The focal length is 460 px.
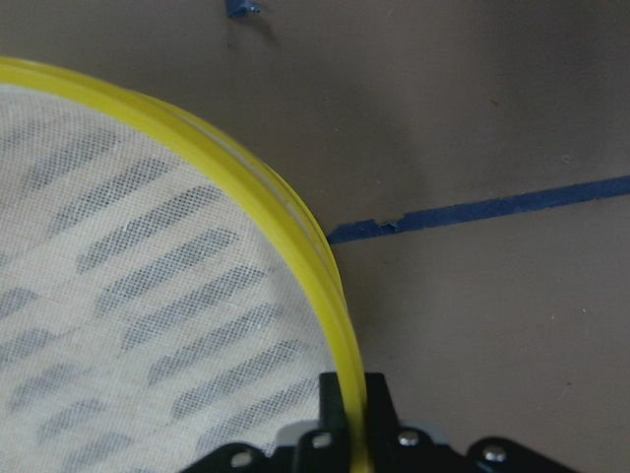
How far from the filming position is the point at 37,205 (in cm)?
15.7

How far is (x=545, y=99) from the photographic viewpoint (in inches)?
9.49

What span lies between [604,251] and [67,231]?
0.867 ft

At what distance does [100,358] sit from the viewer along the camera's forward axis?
0.172 meters

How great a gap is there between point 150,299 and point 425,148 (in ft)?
0.519

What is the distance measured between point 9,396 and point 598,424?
303mm

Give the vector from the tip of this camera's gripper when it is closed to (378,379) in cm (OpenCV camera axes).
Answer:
(0.8, -1.1, -1.0)

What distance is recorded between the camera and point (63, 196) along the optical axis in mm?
155

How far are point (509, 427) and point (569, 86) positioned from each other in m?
0.194

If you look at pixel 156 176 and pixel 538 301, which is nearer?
pixel 156 176

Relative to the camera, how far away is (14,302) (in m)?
0.167

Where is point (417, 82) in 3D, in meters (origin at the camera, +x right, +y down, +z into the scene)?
(0.053, -0.081, 0.239)

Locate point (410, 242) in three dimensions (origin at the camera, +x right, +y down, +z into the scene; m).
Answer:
(0.052, 0.003, 0.252)

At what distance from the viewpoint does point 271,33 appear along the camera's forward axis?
0.772 feet

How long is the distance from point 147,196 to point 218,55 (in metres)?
0.117

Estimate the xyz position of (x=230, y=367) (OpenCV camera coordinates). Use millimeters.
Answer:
(-32, 48, 170)

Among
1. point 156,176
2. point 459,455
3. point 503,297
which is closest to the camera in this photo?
point 459,455

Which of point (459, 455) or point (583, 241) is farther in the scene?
point (583, 241)

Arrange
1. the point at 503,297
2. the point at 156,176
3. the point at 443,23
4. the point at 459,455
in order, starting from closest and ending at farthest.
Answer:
the point at 459,455 < the point at 156,176 < the point at 443,23 < the point at 503,297

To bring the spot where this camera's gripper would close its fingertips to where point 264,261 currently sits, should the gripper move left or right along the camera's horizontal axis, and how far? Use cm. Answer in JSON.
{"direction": "left", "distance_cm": 3.0}

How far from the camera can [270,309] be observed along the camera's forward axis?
0.166 meters

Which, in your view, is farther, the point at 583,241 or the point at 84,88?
the point at 583,241

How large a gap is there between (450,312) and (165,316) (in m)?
0.159

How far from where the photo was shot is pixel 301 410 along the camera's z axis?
17.2 cm

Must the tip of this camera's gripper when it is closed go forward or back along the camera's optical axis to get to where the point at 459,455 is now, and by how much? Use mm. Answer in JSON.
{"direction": "back", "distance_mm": 46}

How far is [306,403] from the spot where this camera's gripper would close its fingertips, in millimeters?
20

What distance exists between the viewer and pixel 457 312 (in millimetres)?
258
